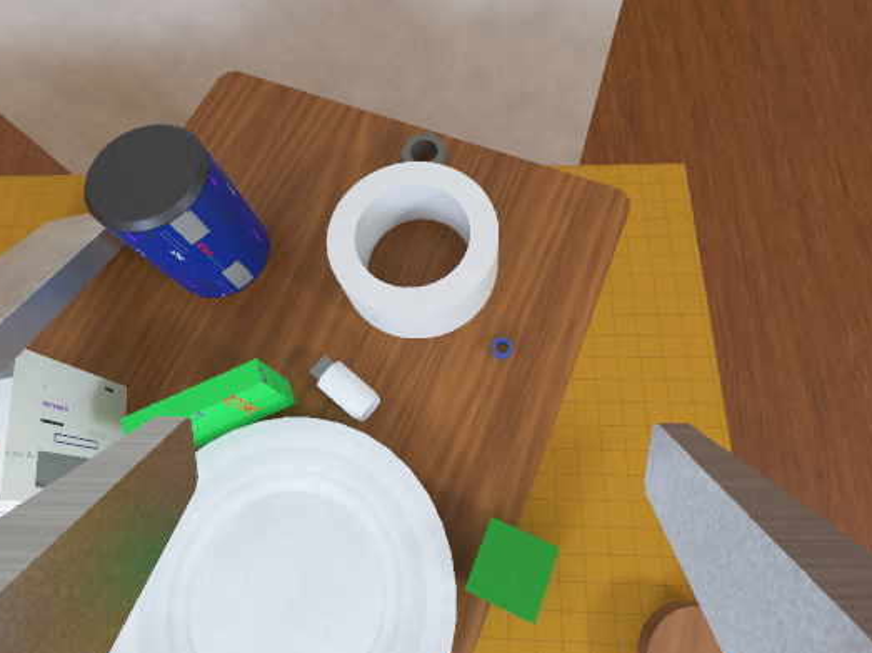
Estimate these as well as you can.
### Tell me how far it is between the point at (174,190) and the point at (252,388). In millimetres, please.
121

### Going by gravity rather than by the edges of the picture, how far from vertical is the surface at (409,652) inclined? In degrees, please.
70

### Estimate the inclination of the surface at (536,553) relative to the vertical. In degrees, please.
90

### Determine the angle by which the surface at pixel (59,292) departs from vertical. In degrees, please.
0

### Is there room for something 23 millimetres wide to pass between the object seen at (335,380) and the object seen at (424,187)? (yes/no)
yes

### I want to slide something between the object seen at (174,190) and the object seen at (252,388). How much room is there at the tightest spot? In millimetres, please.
77

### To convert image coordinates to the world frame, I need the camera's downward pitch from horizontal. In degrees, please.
71

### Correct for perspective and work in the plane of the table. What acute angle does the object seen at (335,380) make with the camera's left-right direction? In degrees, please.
40

